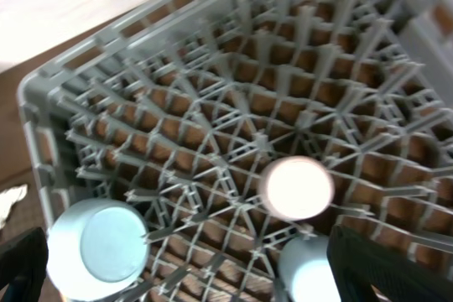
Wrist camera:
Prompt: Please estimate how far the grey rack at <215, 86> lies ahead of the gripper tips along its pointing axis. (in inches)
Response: about 12.6 in

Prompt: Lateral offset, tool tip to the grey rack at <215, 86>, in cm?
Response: 3.4 cm right

